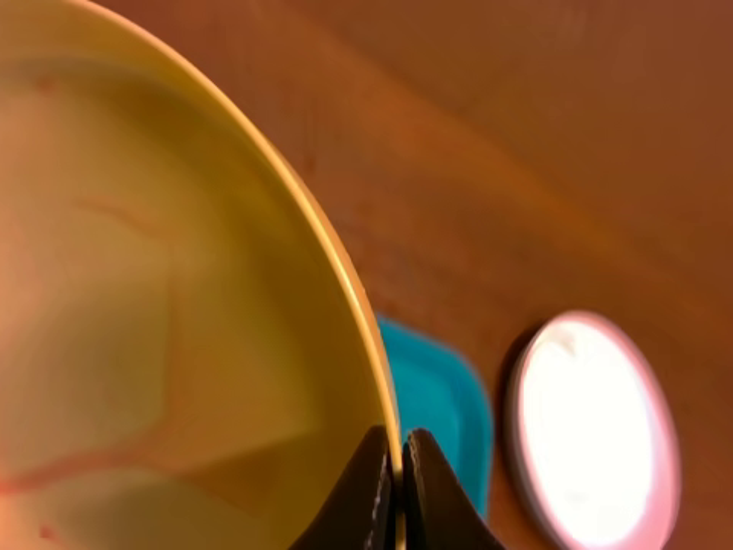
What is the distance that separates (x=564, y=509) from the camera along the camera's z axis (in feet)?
1.121

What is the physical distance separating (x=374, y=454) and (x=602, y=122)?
0.436 metres

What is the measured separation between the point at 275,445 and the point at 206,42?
299 millimetres

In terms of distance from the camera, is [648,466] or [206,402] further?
[648,466]

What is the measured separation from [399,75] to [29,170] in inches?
13.87

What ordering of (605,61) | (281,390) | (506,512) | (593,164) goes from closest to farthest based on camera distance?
(281,390) < (506,512) < (605,61) < (593,164)

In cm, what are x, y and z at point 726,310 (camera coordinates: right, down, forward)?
(47.1, 4.7, 61.6)

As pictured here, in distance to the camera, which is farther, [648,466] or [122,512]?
[648,466]

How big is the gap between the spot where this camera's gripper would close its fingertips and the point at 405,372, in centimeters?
22.8

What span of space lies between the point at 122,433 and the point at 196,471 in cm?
2.1

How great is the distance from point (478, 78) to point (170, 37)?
241mm

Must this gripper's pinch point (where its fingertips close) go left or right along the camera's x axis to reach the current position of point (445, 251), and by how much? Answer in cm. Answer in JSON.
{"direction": "right", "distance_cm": 5.5}

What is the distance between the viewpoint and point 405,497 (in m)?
0.077

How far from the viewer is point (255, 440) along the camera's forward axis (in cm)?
11.4

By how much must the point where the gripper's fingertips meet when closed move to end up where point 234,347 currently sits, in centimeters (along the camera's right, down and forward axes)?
(-3.6, -1.8, 2.1)

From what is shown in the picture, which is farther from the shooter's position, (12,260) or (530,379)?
(530,379)

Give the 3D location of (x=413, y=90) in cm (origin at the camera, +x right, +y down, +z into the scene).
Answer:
(4.1, -15.8, 42.3)

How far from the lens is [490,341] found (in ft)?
1.229

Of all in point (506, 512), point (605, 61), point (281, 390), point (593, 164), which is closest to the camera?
point (281, 390)

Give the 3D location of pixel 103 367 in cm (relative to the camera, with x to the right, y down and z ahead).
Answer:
(-6.3, 2.2, 12.2)

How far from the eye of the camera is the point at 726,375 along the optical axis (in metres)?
0.560

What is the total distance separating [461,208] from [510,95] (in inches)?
4.40

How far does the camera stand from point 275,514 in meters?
0.113

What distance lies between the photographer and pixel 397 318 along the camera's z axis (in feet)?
1.103

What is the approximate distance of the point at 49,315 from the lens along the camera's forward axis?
0.403 feet

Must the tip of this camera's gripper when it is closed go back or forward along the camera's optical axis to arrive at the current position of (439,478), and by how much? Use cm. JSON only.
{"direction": "back", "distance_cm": 2.4}

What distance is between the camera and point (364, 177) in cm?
36.1
